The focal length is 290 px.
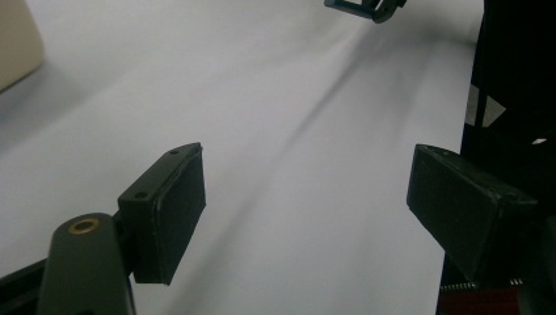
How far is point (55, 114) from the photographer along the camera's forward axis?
0.545 feet

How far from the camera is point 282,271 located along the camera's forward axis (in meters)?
0.163

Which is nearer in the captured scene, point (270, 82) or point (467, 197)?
point (467, 197)

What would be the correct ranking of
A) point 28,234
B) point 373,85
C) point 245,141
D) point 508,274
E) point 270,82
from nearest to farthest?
point 508,274 < point 28,234 < point 245,141 < point 270,82 < point 373,85

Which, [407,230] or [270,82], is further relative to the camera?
[270,82]

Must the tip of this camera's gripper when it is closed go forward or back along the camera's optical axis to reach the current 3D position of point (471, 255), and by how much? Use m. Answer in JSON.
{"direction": "back", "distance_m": 0.039}

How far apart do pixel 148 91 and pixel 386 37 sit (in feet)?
0.851

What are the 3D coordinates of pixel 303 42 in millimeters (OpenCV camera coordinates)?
(24, -109, 270)

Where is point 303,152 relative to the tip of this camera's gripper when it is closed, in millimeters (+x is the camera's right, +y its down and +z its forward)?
(9, -5, 96)

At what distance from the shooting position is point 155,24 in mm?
225

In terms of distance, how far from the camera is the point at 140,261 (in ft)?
0.229

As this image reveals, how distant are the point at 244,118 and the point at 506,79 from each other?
43.7cm

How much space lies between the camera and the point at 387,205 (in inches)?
8.22

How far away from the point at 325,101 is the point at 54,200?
0.195 meters

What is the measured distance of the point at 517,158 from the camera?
0.267 metres

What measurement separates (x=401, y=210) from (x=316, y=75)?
0.437 ft

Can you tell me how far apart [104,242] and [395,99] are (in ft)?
0.878

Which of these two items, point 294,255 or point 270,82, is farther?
point 270,82

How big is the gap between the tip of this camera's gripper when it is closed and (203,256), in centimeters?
8.3

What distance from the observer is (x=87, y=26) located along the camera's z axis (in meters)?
0.204

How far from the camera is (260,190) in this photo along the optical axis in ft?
0.600

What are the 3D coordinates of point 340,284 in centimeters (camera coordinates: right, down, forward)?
(3.7, 7.6, 17.0)

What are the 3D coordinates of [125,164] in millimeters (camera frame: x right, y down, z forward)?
(-89, 4, 165)

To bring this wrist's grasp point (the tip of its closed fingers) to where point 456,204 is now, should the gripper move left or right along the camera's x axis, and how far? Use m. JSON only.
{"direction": "right", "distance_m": 0.040}

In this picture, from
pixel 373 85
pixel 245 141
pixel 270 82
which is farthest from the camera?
pixel 373 85

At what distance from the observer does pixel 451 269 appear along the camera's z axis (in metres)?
0.207

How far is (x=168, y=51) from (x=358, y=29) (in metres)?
0.204
